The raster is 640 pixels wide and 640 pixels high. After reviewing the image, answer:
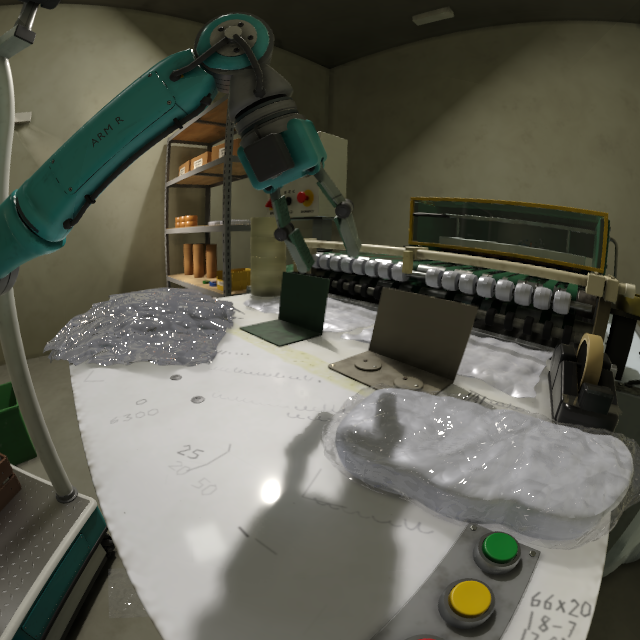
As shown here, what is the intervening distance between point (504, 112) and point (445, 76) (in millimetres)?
757

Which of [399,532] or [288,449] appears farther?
[288,449]

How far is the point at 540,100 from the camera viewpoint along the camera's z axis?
1.896 meters

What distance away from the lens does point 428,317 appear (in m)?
0.367

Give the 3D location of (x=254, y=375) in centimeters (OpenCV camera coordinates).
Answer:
(-7.5, 6.3, 36.1)

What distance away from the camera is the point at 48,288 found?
198.6 centimetres

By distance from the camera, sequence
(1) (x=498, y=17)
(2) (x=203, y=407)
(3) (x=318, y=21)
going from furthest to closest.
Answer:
(3) (x=318, y=21), (1) (x=498, y=17), (2) (x=203, y=407)

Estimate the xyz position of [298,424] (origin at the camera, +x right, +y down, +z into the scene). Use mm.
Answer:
(-19, 90, 270)

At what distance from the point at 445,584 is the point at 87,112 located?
3.214 m

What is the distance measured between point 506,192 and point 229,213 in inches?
90.92

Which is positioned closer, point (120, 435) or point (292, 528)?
point (292, 528)

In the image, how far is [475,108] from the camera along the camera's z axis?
2.353m

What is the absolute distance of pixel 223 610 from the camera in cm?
10.4

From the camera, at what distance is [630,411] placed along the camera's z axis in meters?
0.319

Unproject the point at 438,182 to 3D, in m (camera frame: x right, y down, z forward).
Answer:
(1.159, -1.345, 2.834)

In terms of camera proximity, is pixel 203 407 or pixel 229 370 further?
pixel 229 370

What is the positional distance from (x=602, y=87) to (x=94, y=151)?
3.340m

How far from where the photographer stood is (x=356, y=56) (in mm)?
3030

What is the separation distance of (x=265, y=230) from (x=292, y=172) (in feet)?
1.565

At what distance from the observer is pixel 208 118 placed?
198.7cm

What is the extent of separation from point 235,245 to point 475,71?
3032 millimetres

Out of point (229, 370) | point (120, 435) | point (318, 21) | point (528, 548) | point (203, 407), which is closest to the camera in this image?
point (528, 548)

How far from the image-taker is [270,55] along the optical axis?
22.9 cm
